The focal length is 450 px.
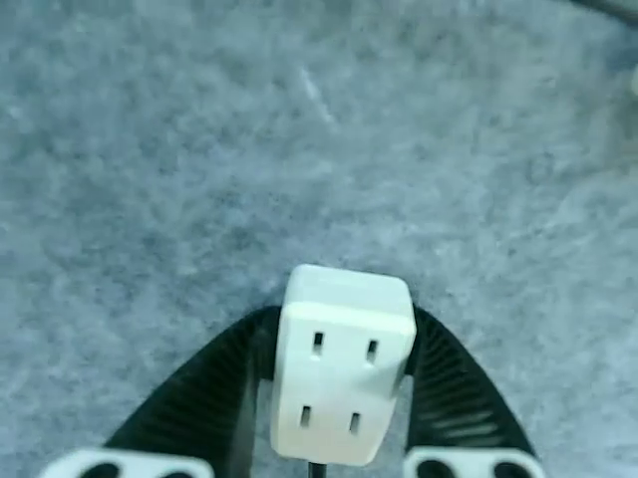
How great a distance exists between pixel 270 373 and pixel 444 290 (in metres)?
0.048

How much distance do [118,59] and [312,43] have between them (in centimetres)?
3.7

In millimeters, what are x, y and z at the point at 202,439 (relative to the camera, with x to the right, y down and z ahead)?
(-23, 37, 83)

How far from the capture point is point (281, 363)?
0.104 m

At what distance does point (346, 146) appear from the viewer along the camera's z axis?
0.318 ft

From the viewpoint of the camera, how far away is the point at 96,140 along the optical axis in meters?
0.094

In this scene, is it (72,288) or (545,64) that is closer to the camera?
(545,64)

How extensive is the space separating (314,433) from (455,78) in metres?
0.089

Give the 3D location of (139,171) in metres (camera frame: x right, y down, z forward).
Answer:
(-0.041, -0.015, 0.097)

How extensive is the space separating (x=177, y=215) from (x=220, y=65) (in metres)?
0.035

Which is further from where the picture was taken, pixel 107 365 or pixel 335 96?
pixel 107 365

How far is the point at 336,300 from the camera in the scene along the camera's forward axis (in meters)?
0.100

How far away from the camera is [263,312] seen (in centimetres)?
11.6

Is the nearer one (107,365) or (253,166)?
(253,166)

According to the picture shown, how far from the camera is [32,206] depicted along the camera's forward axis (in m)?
0.100

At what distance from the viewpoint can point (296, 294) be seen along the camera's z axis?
0.102m

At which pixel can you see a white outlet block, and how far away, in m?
(344, 363), 0.103 m

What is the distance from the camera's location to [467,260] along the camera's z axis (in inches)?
4.36
